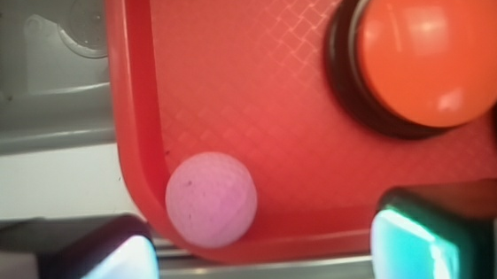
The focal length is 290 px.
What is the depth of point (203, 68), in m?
0.152
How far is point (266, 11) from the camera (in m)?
0.153
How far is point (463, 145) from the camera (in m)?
0.159
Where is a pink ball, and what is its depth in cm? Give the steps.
Position in the image: (211, 200)
Edge pixels: (211, 152), (211, 247)
Apparent size = 247 − 152 = 95 px
Real size ≈ 4.2 cm
Depth = focal length × real size / apparent size = 290 × 4.2 / 95 = 12.8 cm
